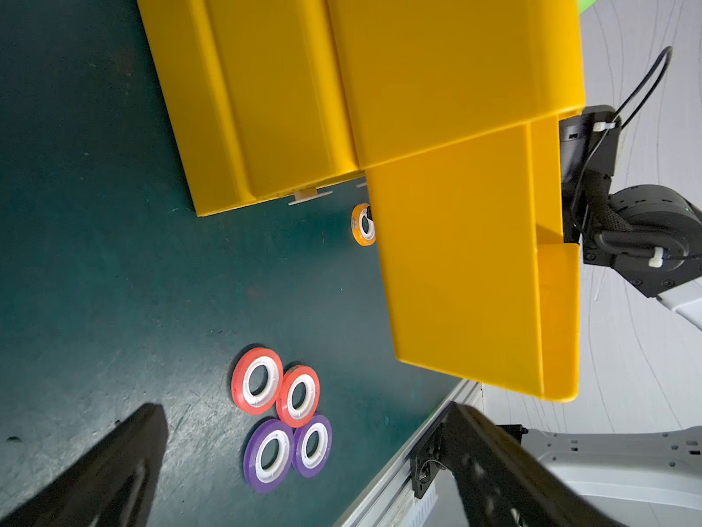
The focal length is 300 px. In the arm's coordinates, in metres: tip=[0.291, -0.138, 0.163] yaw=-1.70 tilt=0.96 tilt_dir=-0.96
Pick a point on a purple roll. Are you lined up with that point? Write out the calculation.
Purple roll: at (263, 478)
Where the gripper would land if lowered vertically: (145, 355)
Gap right in the image ≈ 0.101 m
Gap up in the image ≈ -0.112 m
Image right, in the arm's axes = (cos(yaw), sin(yaw)) = (cos(-1.70), sin(-1.70)) = (-0.129, -0.992)
Image up, in the arm's axes = (-sin(yaw), cos(yaw)) = (0.992, -0.129)
Move = gap right × image right + gap up × image up = 0.101 × (-0.129, -0.992) + (-0.112) × (0.992, -0.129) = (-0.124, -0.086) m
Goal = tip + move = (0.291, -0.138) + (-0.124, -0.086) = (0.167, -0.224) m
Distance to move = √((-0.124)² + (-0.086)²) = 0.151 m
Lined up (within 0.02 m)? 0.151 ≥ 0.02, so no
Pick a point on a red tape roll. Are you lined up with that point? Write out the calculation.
Red tape roll: at (299, 376)
Where the gripper would land if lowered vertically: (145, 355)
Gap right in the image ≈ 0.139 m
Gap up in the image ≈ -0.036 m
Image right, in the arm's axes = (cos(yaw), sin(yaw)) = (cos(-1.70), sin(-1.70)) = (-0.129, -0.992)
Image up, in the arm's axes = (-sin(yaw), cos(yaw)) = (0.992, -0.129)
Move = gap right × image right + gap up × image up = 0.139 × (-0.129, -0.992) + (-0.036) × (0.992, -0.129) = (-0.054, -0.133) m
Goal = tip + move = (0.291, -0.138) + (-0.054, -0.133) = (0.237, -0.271) m
Distance to move = √((-0.054)² + (-0.133)²) = 0.144 m
Lined up (within 0.02 m)? 0.144 ≥ 0.02, so no
